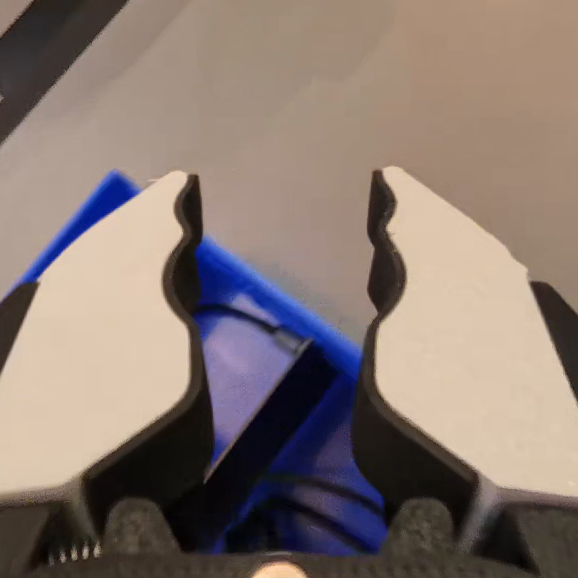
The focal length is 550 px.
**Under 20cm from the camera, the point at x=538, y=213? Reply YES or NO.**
NO

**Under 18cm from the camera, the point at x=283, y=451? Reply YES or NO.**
NO

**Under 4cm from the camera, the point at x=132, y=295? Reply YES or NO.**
NO

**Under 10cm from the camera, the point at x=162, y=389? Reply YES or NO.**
YES

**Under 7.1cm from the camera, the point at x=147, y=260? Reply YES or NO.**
NO

